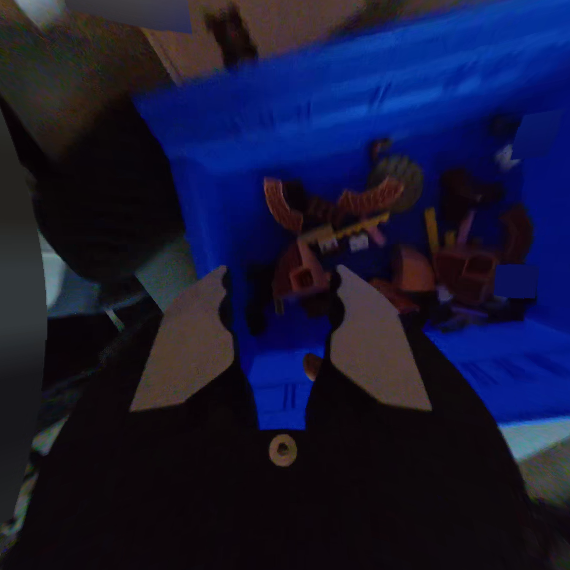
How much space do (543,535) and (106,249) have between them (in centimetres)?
173.8

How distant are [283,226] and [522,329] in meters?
0.227

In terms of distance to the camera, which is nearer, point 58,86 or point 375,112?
point 375,112

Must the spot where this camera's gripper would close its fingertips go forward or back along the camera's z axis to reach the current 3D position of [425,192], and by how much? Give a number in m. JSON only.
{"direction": "forward", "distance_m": 0.065}

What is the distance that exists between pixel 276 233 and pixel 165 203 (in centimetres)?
10.6

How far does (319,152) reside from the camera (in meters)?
0.206

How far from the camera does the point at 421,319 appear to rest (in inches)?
8.57

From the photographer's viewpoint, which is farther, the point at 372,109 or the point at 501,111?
the point at 501,111

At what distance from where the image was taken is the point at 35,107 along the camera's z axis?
0.782 feet

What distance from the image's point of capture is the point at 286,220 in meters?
0.214

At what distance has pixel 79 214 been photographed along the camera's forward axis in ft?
0.753

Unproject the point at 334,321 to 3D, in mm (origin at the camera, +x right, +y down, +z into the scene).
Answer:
(18, 13, 87)

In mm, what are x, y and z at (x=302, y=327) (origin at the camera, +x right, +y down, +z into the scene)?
(18, 42, 242)

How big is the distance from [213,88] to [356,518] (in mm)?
165

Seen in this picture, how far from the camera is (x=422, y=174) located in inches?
7.93

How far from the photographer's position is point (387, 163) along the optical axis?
202 mm

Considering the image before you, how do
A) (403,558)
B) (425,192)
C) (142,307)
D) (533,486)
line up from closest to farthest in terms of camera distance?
(403,558) → (425,192) → (142,307) → (533,486)

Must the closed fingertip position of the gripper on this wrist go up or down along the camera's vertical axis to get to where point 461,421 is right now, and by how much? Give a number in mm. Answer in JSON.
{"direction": "down", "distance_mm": 44}

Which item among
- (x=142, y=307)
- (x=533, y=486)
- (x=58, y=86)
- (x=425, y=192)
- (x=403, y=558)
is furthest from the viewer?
(x=533, y=486)

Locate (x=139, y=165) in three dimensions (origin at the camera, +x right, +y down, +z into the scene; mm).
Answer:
(-133, -110, 219)

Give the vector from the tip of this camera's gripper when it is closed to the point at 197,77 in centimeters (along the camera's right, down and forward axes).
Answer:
(-8.0, -18.3, 8.0)

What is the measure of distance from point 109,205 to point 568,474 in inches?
66.17

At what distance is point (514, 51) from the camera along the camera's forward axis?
0.421ft

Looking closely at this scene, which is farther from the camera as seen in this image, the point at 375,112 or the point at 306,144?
the point at 306,144

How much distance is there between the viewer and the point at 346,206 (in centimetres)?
20.7

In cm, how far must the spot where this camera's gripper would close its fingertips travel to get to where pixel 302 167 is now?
11.8
